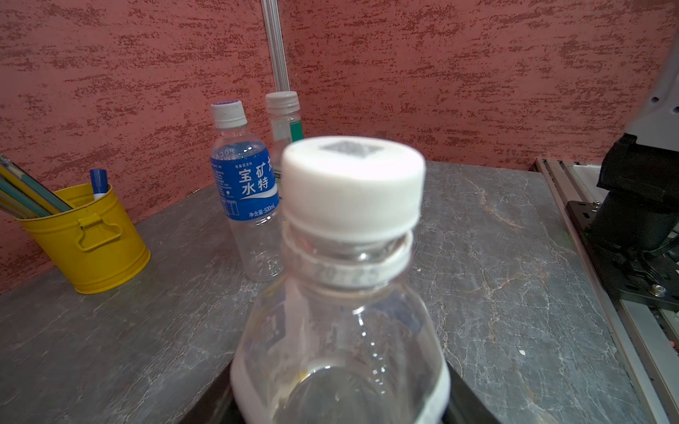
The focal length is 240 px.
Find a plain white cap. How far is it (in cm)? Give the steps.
Position in the image: (281, 100)
Endpoints: (266, 105), (298, 100)
Apparent size = sqrt((298 - 266)**2 + (105 - 100)**2) = 32 px
Real size ~ 3.9 cm
Distance from the camera = focal length * real size / apparent size = 240 * 3.9 / 32 = 29.2 cm
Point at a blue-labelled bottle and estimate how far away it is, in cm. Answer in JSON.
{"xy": [239, 158], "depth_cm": 24.2}
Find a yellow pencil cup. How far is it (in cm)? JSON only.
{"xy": [88, 239], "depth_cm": 29.6}
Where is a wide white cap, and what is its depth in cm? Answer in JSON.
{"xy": [227, 111], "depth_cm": 23.4}
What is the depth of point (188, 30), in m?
0.53
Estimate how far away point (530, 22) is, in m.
0.49
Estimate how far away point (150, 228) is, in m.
0.45
